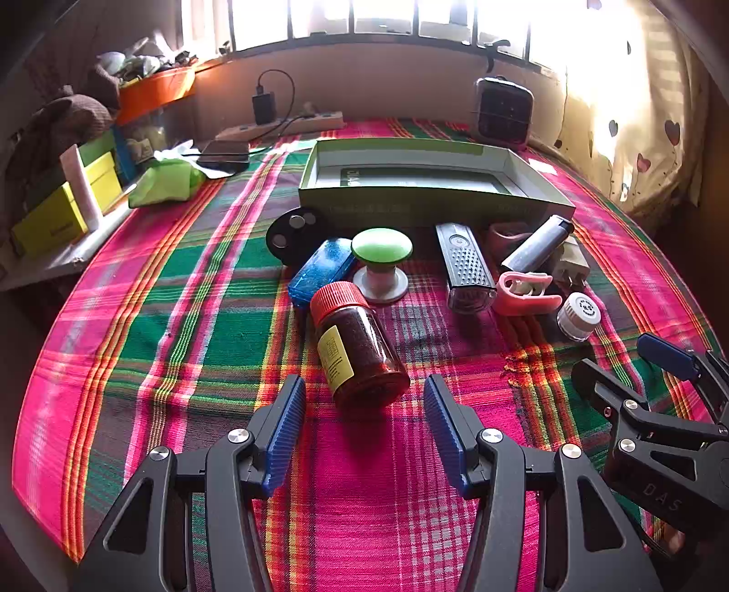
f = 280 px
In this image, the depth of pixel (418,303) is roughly 161 millimetres.
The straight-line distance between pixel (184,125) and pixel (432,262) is 680 millimetres.
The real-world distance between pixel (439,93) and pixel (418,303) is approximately 608 millimetres.
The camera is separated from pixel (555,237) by 167 millimetres.
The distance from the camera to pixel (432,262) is 186 millimetres.
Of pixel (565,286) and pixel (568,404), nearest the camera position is pixel (568,404).
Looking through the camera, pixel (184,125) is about 457 millimetres away.
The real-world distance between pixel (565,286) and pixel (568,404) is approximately 99 millimetres.
